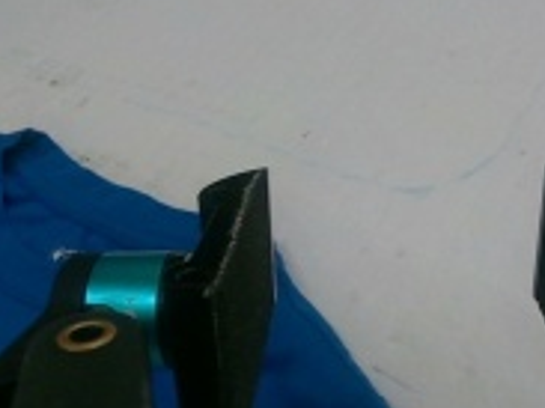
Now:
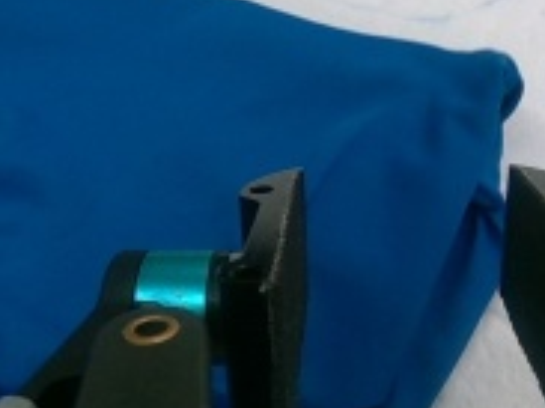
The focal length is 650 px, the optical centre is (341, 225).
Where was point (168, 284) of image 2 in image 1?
on the gripper
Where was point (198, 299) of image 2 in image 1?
on the gripper
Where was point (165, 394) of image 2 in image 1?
on the gripper
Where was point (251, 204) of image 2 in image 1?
on the gripper
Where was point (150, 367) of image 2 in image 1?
on the gripper
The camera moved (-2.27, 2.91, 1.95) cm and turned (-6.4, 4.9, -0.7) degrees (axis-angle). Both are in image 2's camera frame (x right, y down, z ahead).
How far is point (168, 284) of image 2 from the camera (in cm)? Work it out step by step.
Same point in image 1: it moves with the camera, so can't triangulate
Depth by eye ≈ 8.3 cm
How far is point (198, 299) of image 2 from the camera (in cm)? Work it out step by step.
Same point in image 1: it moves with the camera, so can't triangulate
Depth by eye ≈ 8.2 cm
